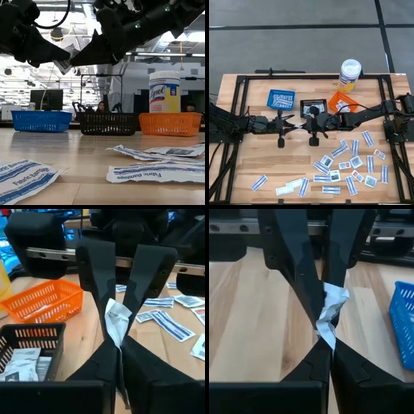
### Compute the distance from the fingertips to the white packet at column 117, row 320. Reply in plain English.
Around 1.5 cm to the white packet at column 117, row 320.

